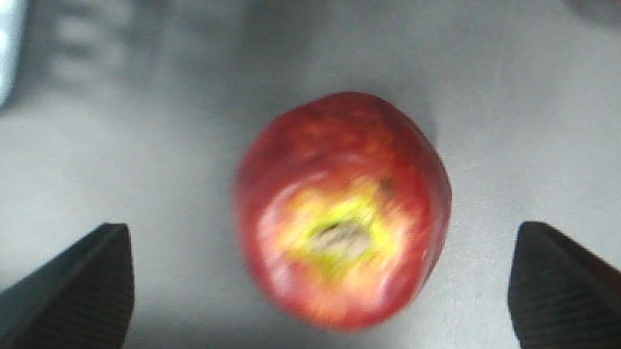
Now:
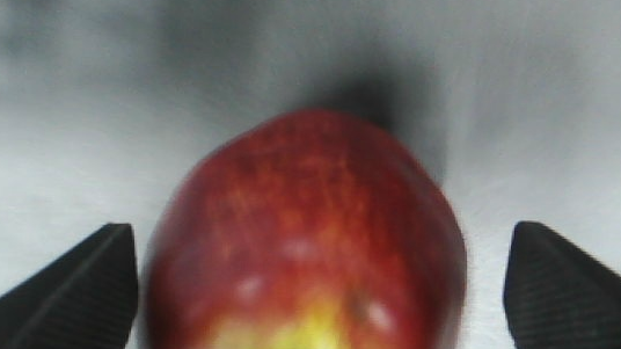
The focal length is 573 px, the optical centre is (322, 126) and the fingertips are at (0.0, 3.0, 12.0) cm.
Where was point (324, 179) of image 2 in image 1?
[367, 123]
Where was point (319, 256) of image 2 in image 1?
[364, 161]
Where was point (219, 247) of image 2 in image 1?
[303, 151]
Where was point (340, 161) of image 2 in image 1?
[376, 115]
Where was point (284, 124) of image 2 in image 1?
[337, 96]
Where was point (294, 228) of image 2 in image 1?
[349, 146]
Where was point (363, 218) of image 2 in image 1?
[391, 145]
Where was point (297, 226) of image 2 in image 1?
[351, 145]
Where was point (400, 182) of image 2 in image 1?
[410, 133]
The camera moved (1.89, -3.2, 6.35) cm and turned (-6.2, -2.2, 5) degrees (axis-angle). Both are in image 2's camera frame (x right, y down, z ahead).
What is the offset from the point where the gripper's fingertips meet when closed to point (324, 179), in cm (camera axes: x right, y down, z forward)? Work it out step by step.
Same point in image 1: (367, 123)
Lens distortion: small
Without the rotation = (367, 123) rotated by (6.2, 2.2, -5) degrees = (386, 56)
Parallax in y = 56 - 179 = -123 px
Pixels from centre = 56 - 126 = -70 px
Depth = (focal length × move down - pixels from centre × move ahead) / parallax = (573 × (-3.2) - (-70) × 6.35) / (-123) = (-1833.6 - (-444.5)) / (-123) = -1389.1 / (-123) = 11.3 cm
Right of the camera = (x - centre x) × depth / focal length = (324 - 322) × 11.3 / 573 = 0.0 cm
Down from the camera = (y - centre y) × depth / focal length = (179 - 126) × 11.3 / 573 = 1.0 cm
From the fingertips = (right, down, depth) - fingertips = (0.0, 1.0, 11.3) - (0.0, 3.0, 12.0) = (0.0, -2.0, -0.7) cm
If I closed now, would that point be between the fingertips? no
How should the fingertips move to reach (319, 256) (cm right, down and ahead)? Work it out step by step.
Same point in image 1: (364, 161)
Lens distortion: small
Without the rotation = (364, 161) rotated by (6.2, 2.2, -5) degrees = (386, 94)
Parallax in y = 94 - 256 = -162 px
Pixels from centre = 94 - 126 = -32 px
Depth = (focal length × move down - pixels from centre × move ahead) / parallax = (573 × (-3.2) - (-32) × 6.35) / (-162) = (-1833.6 - (-203.2)) / (-162) = -1630.4 / (-162) = 10.1 cm
Right of the camera = (x - centre x) × depth / focal length = (319 - 322) × 10.1 / 573 = -0.1 cm
Down from the camera = (y - centre y) × depth / focal length = (256 - 126) × 10.1 / 573 = 2.3 cm
From the fingertips = (right, down, depth) - fingertips = (-0.1, 2.3, 10.1) - (0.0, 3.0, 12.0) = (-0.1, -0.7, -1.9) cm
If I closed now, would that point be between the fingertips? maybe
